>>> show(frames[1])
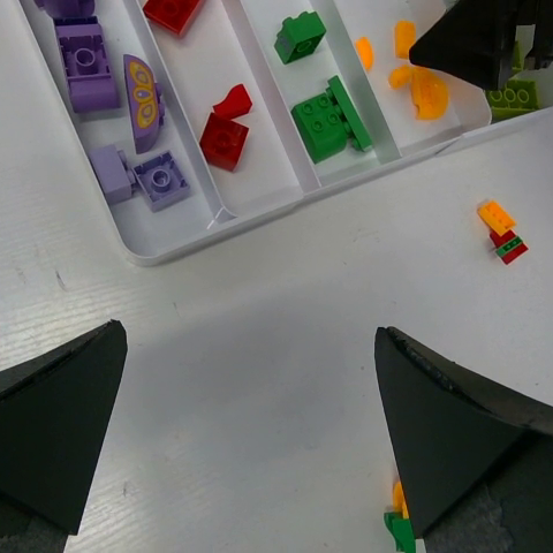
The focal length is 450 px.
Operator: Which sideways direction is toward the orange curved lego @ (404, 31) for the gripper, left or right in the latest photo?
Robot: right
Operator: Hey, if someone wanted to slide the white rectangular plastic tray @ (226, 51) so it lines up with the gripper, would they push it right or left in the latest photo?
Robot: right
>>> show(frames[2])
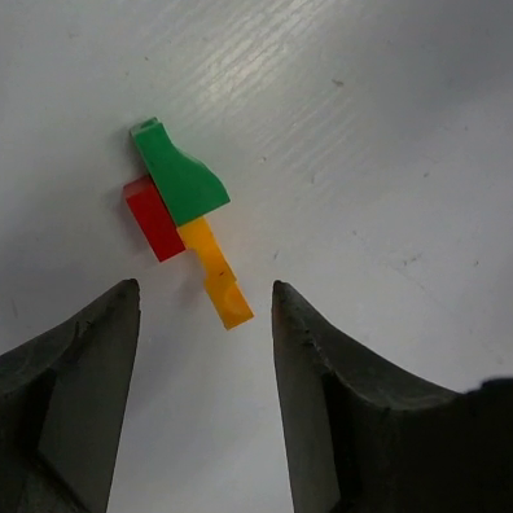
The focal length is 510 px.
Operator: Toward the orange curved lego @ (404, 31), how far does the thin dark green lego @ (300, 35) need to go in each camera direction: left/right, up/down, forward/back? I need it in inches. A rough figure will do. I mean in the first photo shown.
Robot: 4 to the right, 1 up and 2 forward
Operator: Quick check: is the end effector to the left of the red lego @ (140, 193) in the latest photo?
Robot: no
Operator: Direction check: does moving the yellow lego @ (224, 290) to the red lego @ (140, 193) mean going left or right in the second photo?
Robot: left
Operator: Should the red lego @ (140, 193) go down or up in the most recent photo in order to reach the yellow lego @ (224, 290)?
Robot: down
